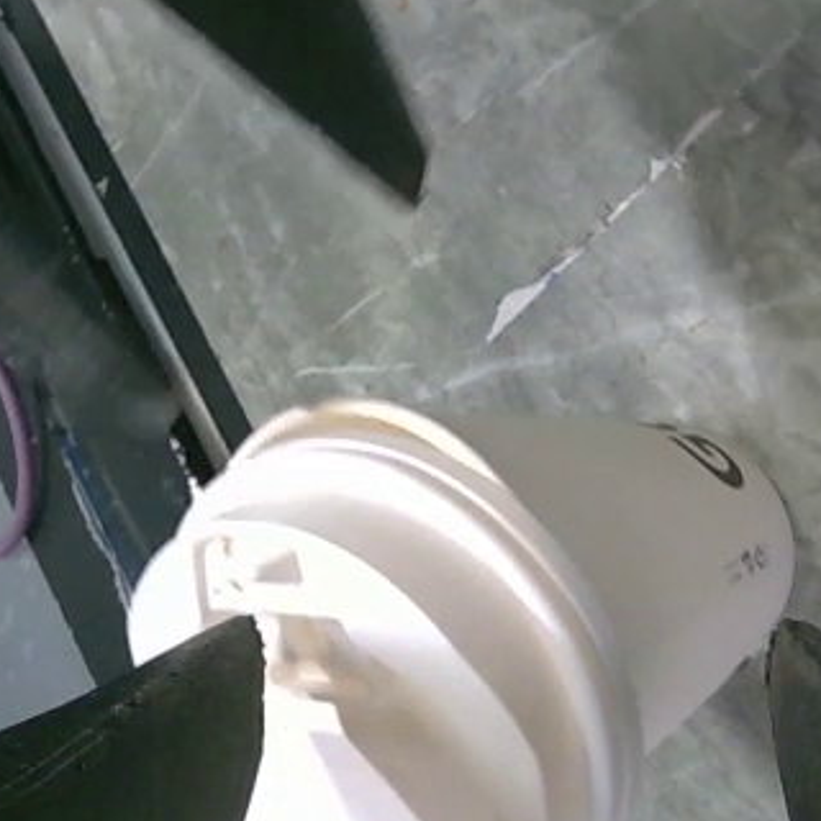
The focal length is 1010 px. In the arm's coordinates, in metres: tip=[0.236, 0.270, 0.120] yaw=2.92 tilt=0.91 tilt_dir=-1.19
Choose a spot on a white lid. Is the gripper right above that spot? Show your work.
White lid: pixel (450, 758)
Where the gripper would land: (516, 640)
Offset right in the picture ≈ 0.002 m
Offset up in the picture ≈ -0.012 m
Picture right, in the arm's axes = (cos(yaw), sin(yaw)) = (cos(2.92), sin(2.92)) = (-0.976, 0.220)
Picture up, in the arm's axes = (-sin(yaw), cos(yaw)) = (-0.220, -0.976)
Move = offset right × picture right + offset up × picture up = 0.002 × (-0.976, 0.220) + (-0.012) × (-0.220, -0.976) = (0.001, 0.012) m
Target = tip + move = (0.236, 0.270) + (0.001, 0.012) = (0.237, 0.282) m
Length of the move = √(0.001² + 0.012²) = 0.012 m
Lined up (within 0.02 m)? 0.012 < 0.02, so yes
